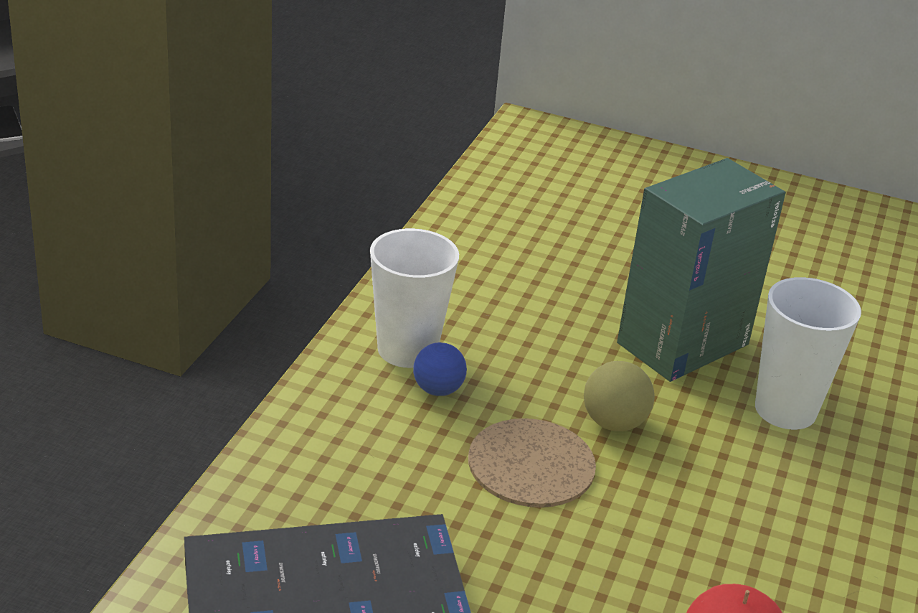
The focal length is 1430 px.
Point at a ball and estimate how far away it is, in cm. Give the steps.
Position in the image: (439, 369)
Endpoints: (421, 350), (458, 388)
Span in the image = sqrt((458 - 421)**2 + (388 - 350)**2) = 53 px
True span ~ 4.2 cm
Depth = focal length * true span / span in the image = 1430 * 4.2 / 53 = 113.3 cm
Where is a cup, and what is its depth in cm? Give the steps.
Position in the image: (411, 296)
Endpoints: (414, 229), (414, 359)
Span in the image = 359 - 229 = 130 px
True span ~ 10.7 cm
Depth = focal length * true span / span in the image = 1430 * 10.7 / 130 = 117.7 cm
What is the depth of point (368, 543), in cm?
96.9
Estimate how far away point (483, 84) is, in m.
3.426
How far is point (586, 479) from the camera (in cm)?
107.8
